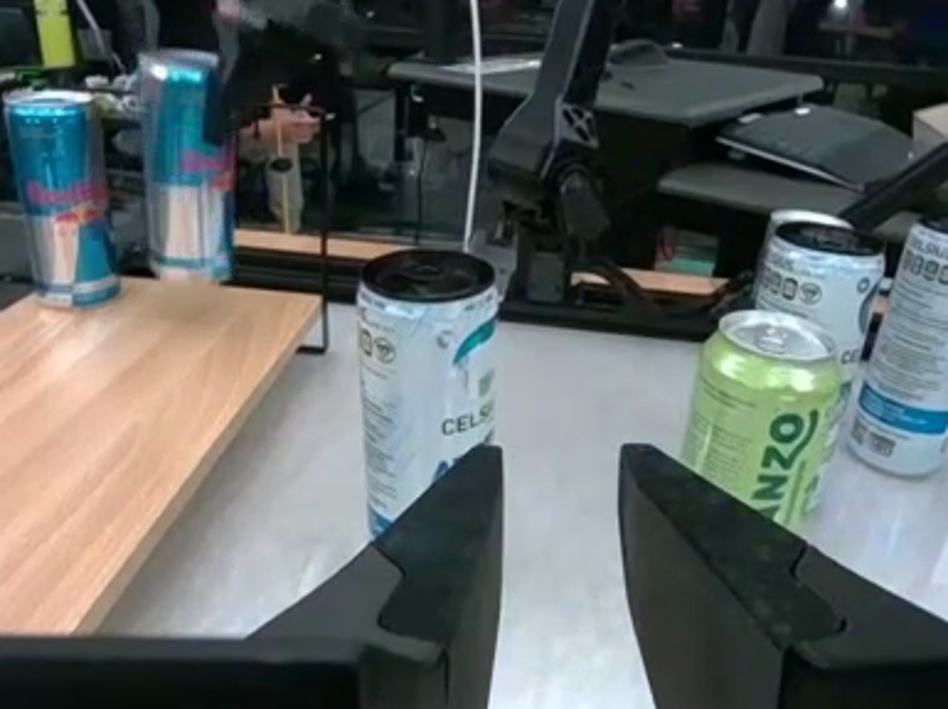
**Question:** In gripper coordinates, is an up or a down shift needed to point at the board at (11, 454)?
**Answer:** down

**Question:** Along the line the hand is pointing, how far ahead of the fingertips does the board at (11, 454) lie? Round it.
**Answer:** around 23 centimeters

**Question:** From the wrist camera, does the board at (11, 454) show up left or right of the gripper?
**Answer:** left

